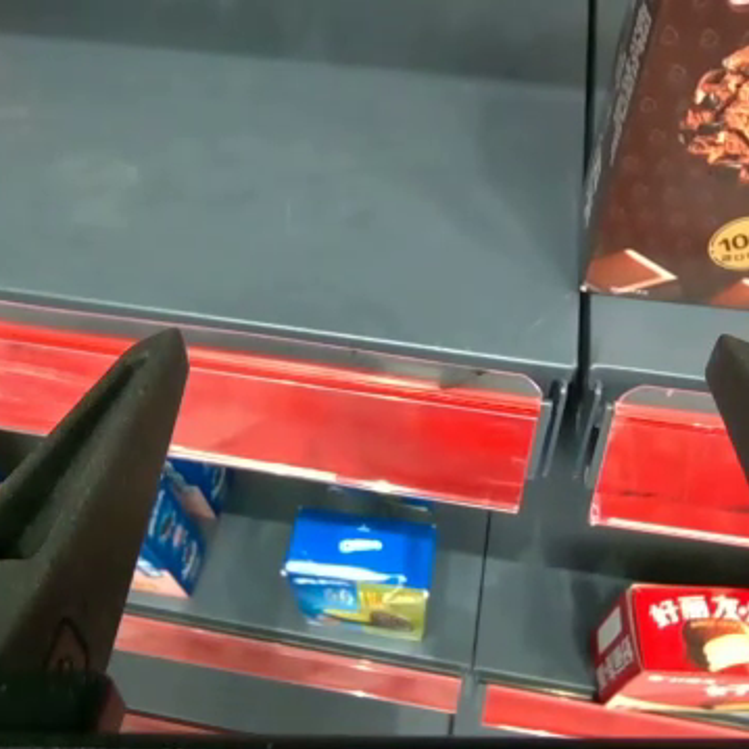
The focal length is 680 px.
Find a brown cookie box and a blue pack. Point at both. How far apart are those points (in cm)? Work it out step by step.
Brown cookie box: pixel (668, 195), depth: about 17.5 cm
Blue pack: pixel (357, 570), depth: about 45.1 cm
Difference across the image: about 20.2 cm
Depth difference = 45.1 - 17.5 = 27.6 cm
Distance = sqrt(difference across the image^2 + depth difference^2) = sqrt(20.2^2 + 27.6^2) = 34.2 cm
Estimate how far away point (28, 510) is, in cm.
8.2
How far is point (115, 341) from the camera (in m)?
0.212
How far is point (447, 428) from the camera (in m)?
0.203
